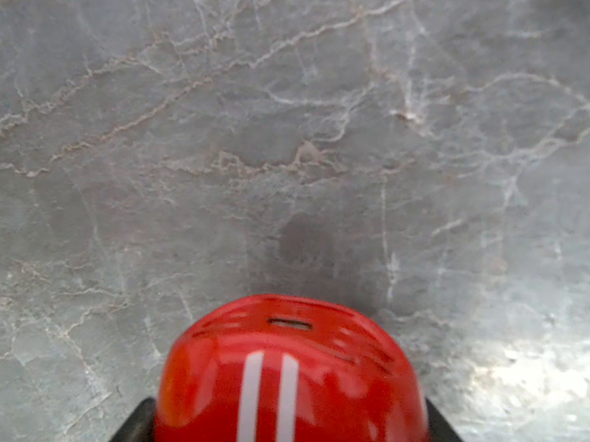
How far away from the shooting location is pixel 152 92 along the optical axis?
0.111 meters

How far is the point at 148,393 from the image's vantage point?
0.135 metres

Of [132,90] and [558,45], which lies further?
[132,90]

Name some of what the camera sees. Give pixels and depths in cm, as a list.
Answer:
- red shaver (290,369): 7.1 cm

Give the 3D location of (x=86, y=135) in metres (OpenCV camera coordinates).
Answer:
(-0.064, -0.025, 0.119)

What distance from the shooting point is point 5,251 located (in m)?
0.135

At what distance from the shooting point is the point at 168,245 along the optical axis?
12.1 centimetres

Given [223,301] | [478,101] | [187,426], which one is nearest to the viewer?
[187,426]

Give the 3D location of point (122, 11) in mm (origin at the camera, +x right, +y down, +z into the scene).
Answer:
(-49, -56, 108)

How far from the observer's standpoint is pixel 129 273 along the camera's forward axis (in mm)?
127

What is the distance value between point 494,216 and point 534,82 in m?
0.031

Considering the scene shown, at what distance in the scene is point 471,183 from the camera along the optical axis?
0.100 meters

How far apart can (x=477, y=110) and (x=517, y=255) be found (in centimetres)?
3.5

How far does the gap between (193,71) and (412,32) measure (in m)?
0.059

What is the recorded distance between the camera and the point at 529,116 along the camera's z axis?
0.094 m

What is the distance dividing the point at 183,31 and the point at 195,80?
0.042ft

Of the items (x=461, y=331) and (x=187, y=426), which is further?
(x=461, y=331)

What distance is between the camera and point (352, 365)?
0.240 ft
